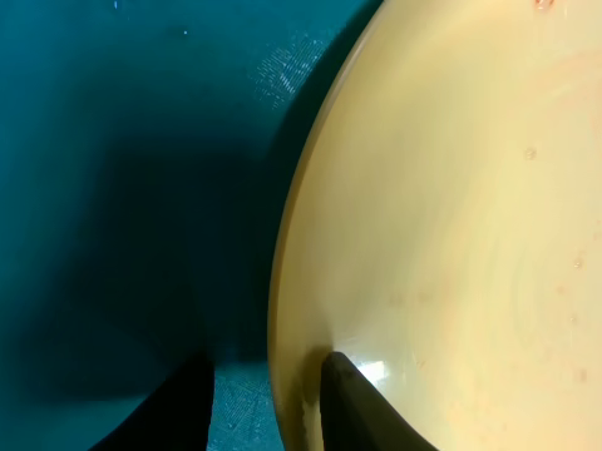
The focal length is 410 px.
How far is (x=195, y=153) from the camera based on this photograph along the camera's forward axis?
0.085m

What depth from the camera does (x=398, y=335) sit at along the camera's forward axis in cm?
10.2

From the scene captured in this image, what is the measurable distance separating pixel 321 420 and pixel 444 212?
0.189ft

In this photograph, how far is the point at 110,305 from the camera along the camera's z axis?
0.287ft

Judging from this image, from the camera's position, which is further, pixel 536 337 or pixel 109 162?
pixel 536 337

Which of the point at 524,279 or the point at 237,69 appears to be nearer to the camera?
the point at 237,69

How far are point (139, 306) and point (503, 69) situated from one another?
0.097m

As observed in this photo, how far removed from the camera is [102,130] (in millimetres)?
80

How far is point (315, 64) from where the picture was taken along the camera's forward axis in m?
0.086

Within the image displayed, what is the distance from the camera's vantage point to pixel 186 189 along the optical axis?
86 millimetres

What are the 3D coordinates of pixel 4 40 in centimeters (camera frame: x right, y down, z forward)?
(-5.7, -3.6, 7.4)

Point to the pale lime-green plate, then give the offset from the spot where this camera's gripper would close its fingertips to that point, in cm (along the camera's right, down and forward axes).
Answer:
(467, 226), offset (4.8, -3.4, 0.6)

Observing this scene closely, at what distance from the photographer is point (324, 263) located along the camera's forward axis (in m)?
0.093

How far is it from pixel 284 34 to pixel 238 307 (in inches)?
2.37

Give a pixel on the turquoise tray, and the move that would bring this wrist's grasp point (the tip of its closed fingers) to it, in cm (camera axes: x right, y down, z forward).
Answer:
(15,149), offset (-4.9, -4.9, -1.7)

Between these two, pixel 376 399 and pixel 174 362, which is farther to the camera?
pixel 174 362

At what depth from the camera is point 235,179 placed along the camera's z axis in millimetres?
88

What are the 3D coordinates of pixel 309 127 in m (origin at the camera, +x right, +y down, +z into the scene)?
(0.002, -0.021, 0.089)

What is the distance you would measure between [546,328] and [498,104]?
2.43 inches
